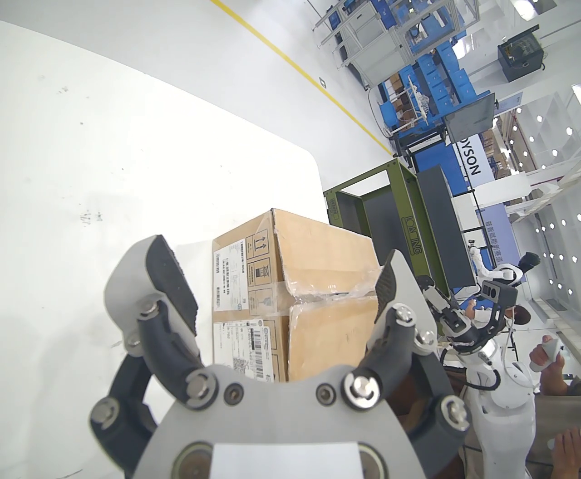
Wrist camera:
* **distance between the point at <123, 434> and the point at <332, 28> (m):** 4.7
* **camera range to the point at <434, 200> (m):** 1.2
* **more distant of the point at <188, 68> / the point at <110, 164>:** point at <188, 68>
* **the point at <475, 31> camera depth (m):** 3.6
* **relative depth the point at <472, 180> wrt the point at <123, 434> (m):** 4.4
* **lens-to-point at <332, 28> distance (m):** 3.2
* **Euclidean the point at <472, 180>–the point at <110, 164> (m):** 6.2
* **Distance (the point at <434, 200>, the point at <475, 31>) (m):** 5.2
